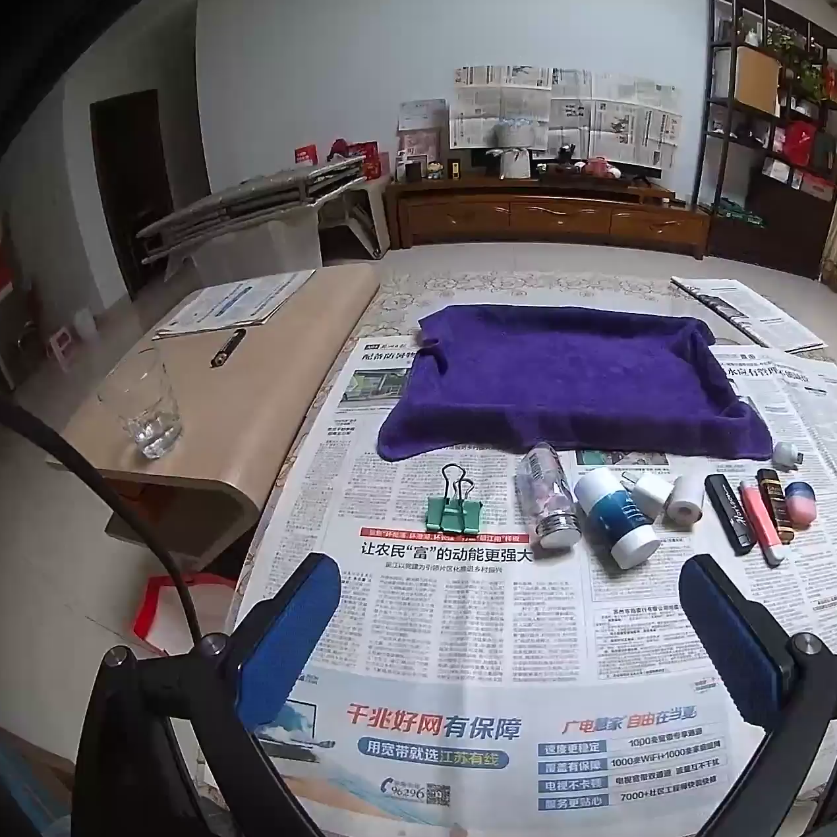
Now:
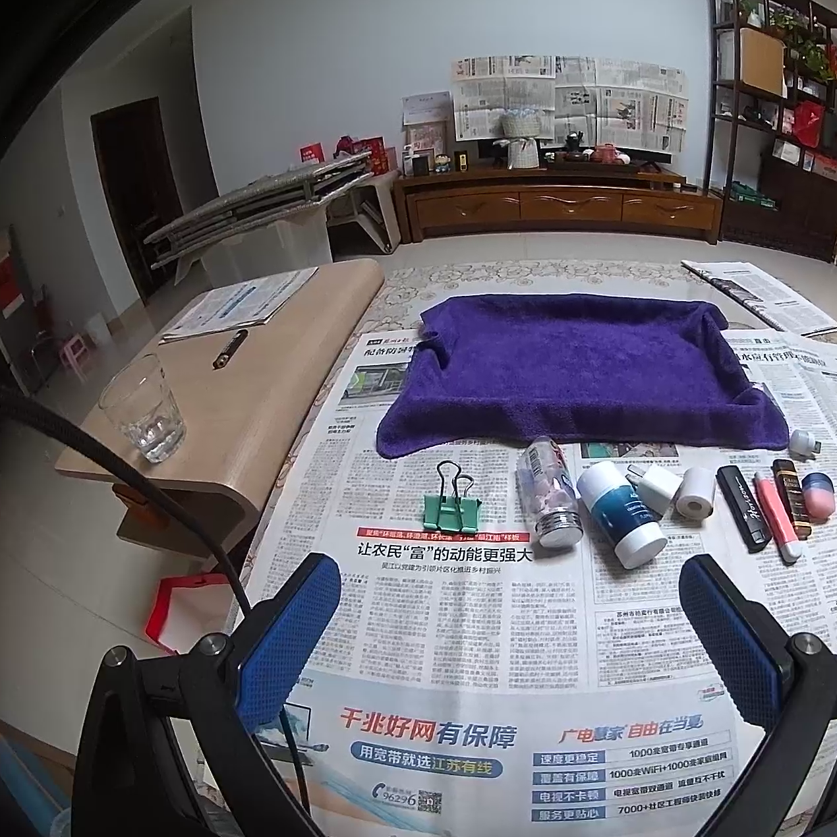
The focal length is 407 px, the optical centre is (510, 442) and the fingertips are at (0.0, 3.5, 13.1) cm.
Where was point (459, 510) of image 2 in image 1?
[462, 512]
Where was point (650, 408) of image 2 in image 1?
[645, 418]
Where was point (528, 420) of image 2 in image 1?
[528, 427]
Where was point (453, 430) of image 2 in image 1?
[454, 435]
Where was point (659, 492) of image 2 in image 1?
[652, 498]
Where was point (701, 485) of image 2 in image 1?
[691, 492]
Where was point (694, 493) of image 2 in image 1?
[685, 499]
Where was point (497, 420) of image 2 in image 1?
[498, 426]
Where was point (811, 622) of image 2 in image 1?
[795, 620]
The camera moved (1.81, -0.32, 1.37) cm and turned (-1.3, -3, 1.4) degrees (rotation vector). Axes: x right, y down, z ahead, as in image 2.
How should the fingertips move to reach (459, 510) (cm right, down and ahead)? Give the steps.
Same point in image 1: (462, 512)
Lens distortion: small
Corrected for the turn = (462, 512) rotated by (1.3, 3, -1.4) degrees = (485, 503)
Disparity in x = 485 - 459 = 26 px
Pixels from centre = 485 - 510 = -25 px
Depth = (focal length · move right - pixels from centre · move ahead) / disparity = (407 · 1.81 - (-25) · 1.37) / 26 = (736.67 - (-34.25)) / 26 = 770.92 / 26 = 29.7 cm
Right of the camera = (x - centre x) · depth / focal length = (459 - 510) · 29.7 / 407 = -3.7 cm
Down from the camera = (y - centre y) · depth / focal length = (510 - 442) · 29.7 / 407 = 5.0 cm
From the fingertips = (right, down, depth) - fingertips = (-3.7, 5.0, 29.7) - (0.0, 3.5, 13.1) = (-3.7, 1.5, 16.6) cm
Is that point where the fingertips would close? no
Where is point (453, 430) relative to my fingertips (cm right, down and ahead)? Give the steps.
Same point in image 1: (454, 435)
Lens distortion: small
Corrected for the turn = (454, 435) rotated by (1.3, 3, -1.4) degrees = (475, 427)
Disparity in x = 475 - 453 = 22 px
Pixels from centre = 475 - 510 = -35 px
Depth = (focal length · move right - pixels from centre · move ahead) / disparity = (407 · 1.81 - (-35) · 1.37) / 22 = (736.67 - (-47.95)) / 22 = 784.62 / 22 = 35.7 cm
Right of the camera = (x - centre x) · depth / focal length = (453 - 510) · 35.7 / 407 = -5.0 cm
Down from the camera = (y - centre y) · depth / focal length = (430 - 442) · 35.7 / 407 = -1.1 cm
From the fingertips = (right, down, depth) - fingertips = (-5.0, -1.1, 35.7) - (0.0, 3.5, 13.1) = (-5.0, -4.6, 22.6) cm
Is that point where the fingertips would close? no
